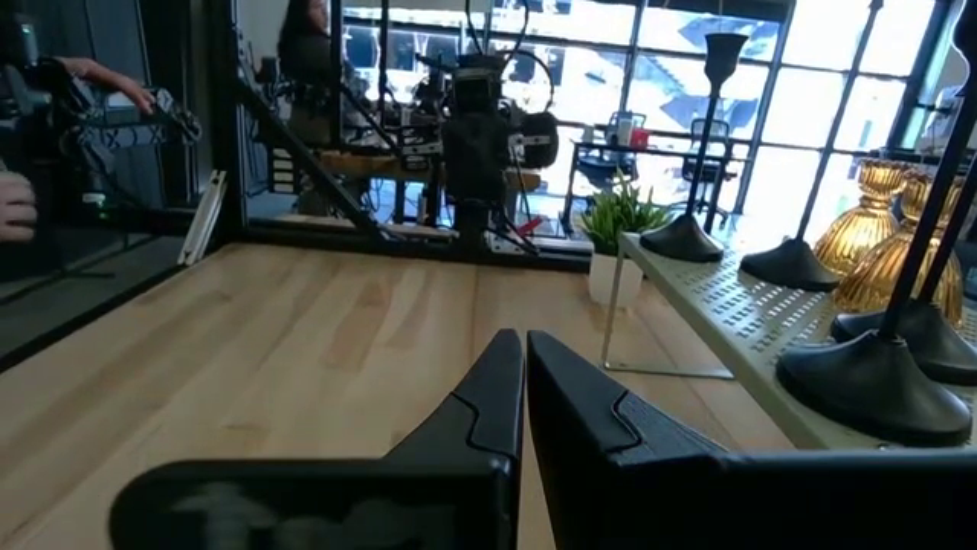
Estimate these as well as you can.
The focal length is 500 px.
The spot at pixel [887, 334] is 16.8 cm above the work surface.
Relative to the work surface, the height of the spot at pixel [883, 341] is 16.6 cm.
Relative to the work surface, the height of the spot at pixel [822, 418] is 13.7 cm.
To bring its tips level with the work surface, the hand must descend 19.5 cm.
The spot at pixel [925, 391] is 15.3 cm above the work surface.
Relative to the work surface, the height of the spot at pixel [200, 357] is 0.0 cm.
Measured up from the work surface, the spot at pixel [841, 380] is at 15.1 cm.
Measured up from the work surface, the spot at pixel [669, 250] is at 14.0 cm.
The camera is 24.8 cm above the work surface.
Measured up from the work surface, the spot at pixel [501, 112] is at 22.5 cm.
